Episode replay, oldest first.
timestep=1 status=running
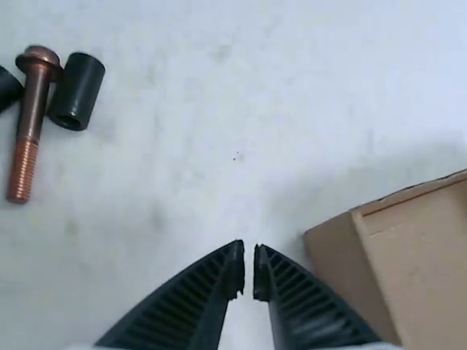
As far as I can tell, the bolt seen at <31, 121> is 0.16 metres from the camera.
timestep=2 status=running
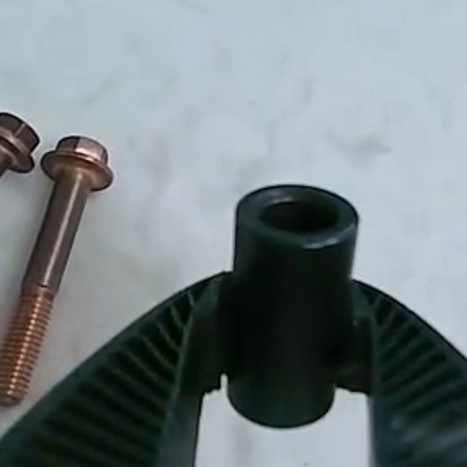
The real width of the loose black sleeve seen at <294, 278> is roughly 0.02 metres.
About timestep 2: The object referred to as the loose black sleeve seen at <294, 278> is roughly 0.04 metres long.
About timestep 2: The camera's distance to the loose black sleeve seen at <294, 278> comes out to 0.12 metres.
